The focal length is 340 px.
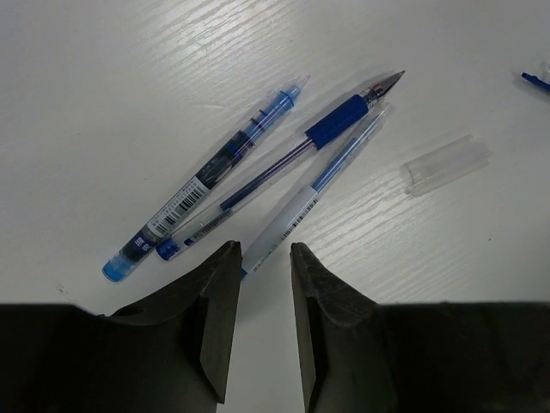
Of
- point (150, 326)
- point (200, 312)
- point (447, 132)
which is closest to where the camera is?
point (150, 326)

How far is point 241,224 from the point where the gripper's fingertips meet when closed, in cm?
1.5

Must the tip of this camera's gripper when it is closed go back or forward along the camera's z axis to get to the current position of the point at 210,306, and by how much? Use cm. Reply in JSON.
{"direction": "back", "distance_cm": 6.7}

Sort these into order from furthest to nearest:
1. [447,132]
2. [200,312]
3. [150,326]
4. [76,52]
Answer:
[447,132], [76,52], [200,312], [150,326]

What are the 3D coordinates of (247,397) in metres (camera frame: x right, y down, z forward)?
(-0.015, 0.095, 0.170)

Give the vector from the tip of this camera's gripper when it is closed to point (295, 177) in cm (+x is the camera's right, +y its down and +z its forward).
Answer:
(1.4, -3.2, 0.6)

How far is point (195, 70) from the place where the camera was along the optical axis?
14.1cm

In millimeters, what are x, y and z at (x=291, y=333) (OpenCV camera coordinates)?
(7, 61, 168)

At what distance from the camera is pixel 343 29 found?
149mm

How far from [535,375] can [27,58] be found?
0.173 m

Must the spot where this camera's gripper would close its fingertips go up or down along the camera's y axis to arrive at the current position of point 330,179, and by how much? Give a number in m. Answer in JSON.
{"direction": "up", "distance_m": 0.031}

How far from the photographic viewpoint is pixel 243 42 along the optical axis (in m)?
0.142

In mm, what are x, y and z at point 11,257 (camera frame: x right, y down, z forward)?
(-112, 19, 140)

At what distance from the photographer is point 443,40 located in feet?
0.516

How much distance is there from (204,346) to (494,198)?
0.553ft

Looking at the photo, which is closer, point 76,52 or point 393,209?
point 76,52

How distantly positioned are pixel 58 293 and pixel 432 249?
0.180 meters

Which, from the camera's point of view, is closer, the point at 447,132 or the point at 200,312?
the point at 200,312

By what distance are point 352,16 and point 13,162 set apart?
0.512 feet

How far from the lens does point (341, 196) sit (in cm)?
16.1

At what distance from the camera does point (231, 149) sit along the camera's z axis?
0.143 meters

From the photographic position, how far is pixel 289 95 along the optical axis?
0.480ft

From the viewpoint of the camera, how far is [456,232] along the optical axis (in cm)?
17.5

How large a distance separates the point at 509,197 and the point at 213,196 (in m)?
0.154

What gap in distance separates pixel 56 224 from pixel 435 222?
0.178 m

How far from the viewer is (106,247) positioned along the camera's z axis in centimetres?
14.6
